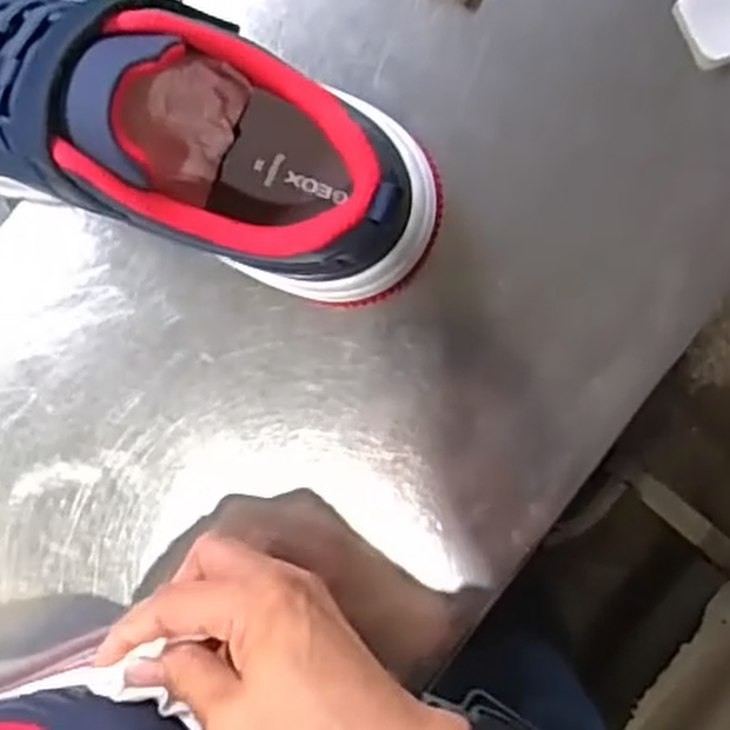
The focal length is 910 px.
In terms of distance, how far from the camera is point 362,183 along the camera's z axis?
293mm

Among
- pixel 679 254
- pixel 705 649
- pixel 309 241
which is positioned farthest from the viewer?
pixel 705 649

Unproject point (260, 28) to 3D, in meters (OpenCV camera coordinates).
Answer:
(-0.045, -0.147, 0.396)

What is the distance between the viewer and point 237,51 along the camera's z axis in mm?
307

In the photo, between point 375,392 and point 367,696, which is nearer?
point 367,696

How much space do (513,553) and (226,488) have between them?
0.128m

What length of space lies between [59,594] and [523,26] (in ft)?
1.042

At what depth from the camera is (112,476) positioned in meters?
0.404

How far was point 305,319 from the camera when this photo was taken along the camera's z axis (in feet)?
1.310

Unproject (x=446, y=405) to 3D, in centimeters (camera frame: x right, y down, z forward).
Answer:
(3.6, 1.8, 40.2)

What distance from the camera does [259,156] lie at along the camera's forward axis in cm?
36.4

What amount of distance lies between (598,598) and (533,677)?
44.3 cm

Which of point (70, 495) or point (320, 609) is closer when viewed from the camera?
point (320, 609)

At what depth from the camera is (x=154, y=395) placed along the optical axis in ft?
1.321

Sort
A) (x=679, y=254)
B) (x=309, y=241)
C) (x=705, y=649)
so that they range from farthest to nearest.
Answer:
(x=705, y=649) → (x=679, y=254) → (x=309, y=241)

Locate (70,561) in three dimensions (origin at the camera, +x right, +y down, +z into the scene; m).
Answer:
(-0.126, 0.083, 0.404)

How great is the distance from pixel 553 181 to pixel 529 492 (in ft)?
0.447

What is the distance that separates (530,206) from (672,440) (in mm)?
788

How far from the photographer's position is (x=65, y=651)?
0.406 m

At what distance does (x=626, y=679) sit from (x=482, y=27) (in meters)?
0.730

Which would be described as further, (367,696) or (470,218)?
(470,218)

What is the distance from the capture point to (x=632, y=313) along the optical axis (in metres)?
0.394

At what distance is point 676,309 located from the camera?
39.2 centimetres
